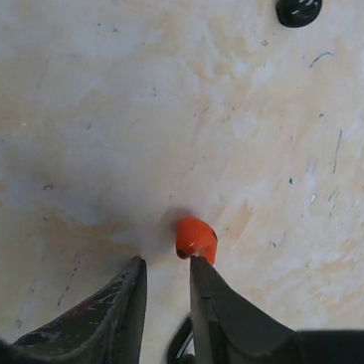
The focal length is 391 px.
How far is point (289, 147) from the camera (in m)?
0.184
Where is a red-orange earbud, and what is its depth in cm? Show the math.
Position in the image: (196, 238)
Edge pixels: (175, 235), (217, 243)
Span in pixels = sqrt((217 - 175)**2 + (243 - 235)**2) = 43 px
True span ~ 1.7 cm
Depth = focal length * true span / span in pixels = 391 * 1.7 / 43 = 15.5 cm
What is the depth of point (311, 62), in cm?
17.4
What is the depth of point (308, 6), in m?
0.146
